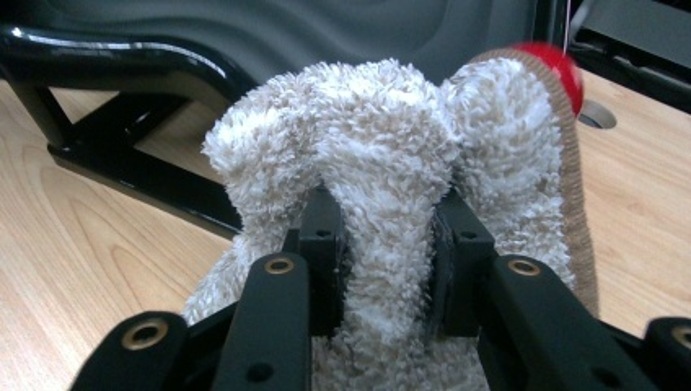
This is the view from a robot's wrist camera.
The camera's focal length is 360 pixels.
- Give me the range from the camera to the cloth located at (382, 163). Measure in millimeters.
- 91 millimeters
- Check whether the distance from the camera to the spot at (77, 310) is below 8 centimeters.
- No
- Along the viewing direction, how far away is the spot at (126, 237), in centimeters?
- 21.5 centimeters
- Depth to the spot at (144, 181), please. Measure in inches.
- 9.2 inches
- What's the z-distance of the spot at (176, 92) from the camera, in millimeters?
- 175 millimeters
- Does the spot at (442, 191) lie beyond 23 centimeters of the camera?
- No
